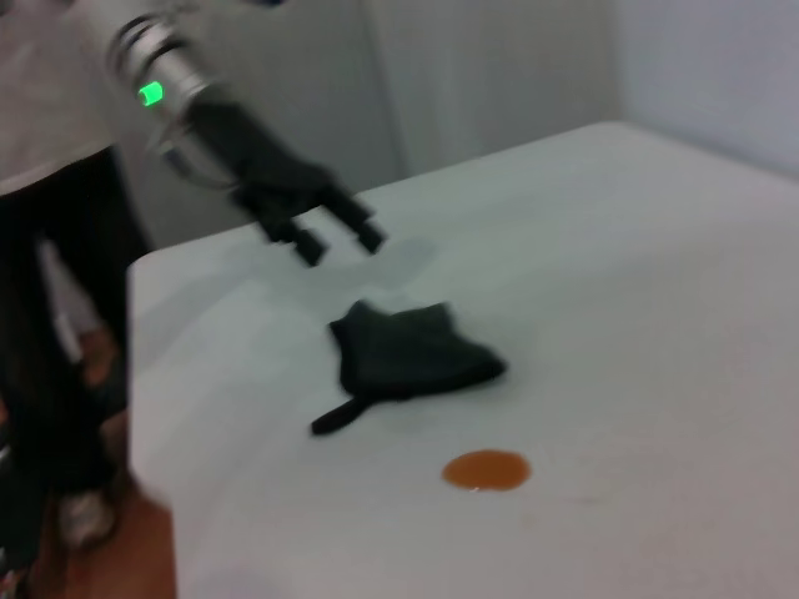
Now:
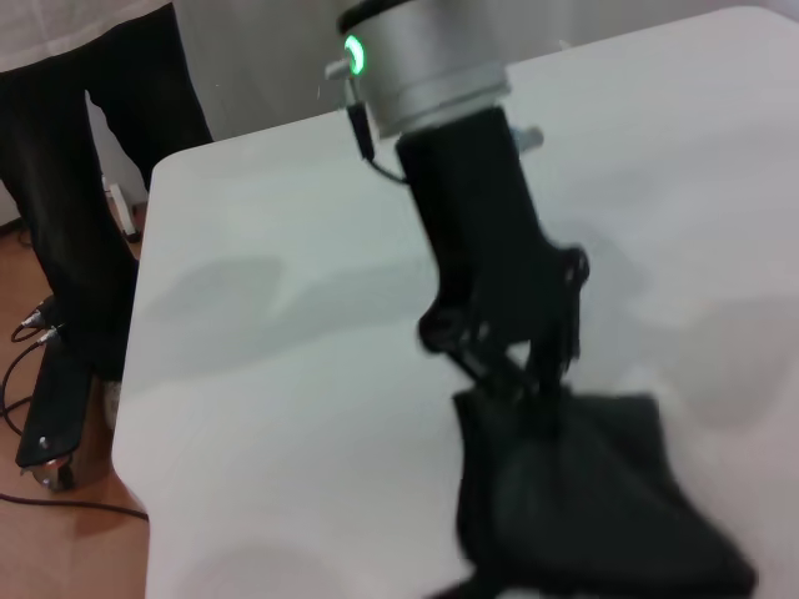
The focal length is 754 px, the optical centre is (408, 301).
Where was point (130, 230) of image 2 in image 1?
[78, 356]
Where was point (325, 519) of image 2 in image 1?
[308, 486]
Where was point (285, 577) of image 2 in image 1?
[280, 525]
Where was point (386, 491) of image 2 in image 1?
[355, 462]
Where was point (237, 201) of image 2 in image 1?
[209, 280]
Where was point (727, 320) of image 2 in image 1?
[605, 327]
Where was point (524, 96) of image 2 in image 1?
[443, 190]
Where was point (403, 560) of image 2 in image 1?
[372, 504]
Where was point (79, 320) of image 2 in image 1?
[29, 441]
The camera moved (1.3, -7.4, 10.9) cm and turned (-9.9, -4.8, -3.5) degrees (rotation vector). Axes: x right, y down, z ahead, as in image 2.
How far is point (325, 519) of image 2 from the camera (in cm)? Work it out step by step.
Match in image 1: (308, 486)
Lens distortion: small
Corrected for the turn = (308, 486) rotated by (9.9, 4.8, 3.5) degrees = (367, 347)
Parallax in y = 347 - 519 = -172 px
Pixels from centre = 347 - 301 = 46 px
Depth = (focal length * move down - pixels from centre * move ahead) / parallax = (754 * (-7.4) - 46 * 10.9) / (-172) = (-5579.6 - 501.4) / (-172) = -6081 / (-172) = 35.4 cm
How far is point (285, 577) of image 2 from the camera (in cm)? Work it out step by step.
Match in image 1: (280, 525)
Lens distortion: small
Corrected for the turn = (280, 525) rotated by (9.9, 4.8, 3.5) degrees = (339, 381)
Parallax in y = 381 - 577 = -196 px
Pixels from centre = 381 - 301 = 80 px
Depth = (focal length * move down - pixels from centre * move ahead) / parallax = (754 * (-7.4) - 80 * 10.9) / (-196) = (-5579.6 - 872) / (-196) = -6451.6 / (-196) = 32.9 cm
